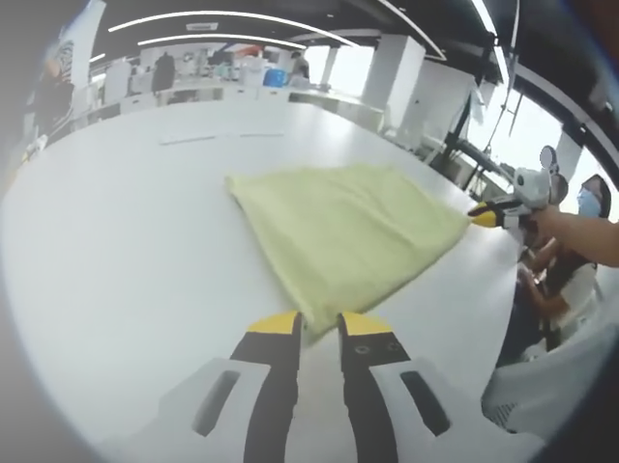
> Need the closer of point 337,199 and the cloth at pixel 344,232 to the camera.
the cloth at pixel 344,232
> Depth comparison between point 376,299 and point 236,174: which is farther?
point 236,174
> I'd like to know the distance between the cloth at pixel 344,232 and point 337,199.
about 0.058 meters
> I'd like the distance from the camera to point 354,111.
about 2.761 meters
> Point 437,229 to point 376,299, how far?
about 0.176 meters
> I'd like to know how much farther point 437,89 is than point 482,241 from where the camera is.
about 2.776 meters
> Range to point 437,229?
about 0.268 meters
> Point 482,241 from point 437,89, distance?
about 4.634 meters
